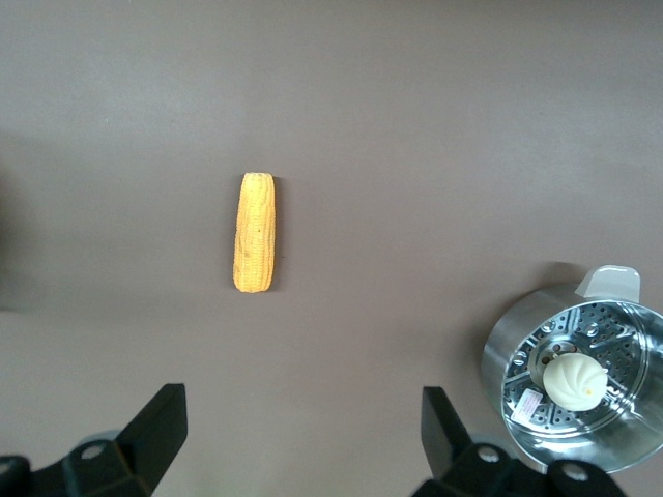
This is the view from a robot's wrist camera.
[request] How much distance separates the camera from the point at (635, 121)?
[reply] 0.508 m
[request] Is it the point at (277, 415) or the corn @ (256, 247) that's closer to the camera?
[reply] The corn @ (256, 247)
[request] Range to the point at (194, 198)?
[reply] 0.539 m
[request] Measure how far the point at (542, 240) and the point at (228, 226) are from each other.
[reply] 0.425 m
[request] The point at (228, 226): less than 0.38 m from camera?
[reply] No
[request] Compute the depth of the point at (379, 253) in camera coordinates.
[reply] 0.546 m
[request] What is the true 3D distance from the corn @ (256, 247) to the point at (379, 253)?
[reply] 0.165 m
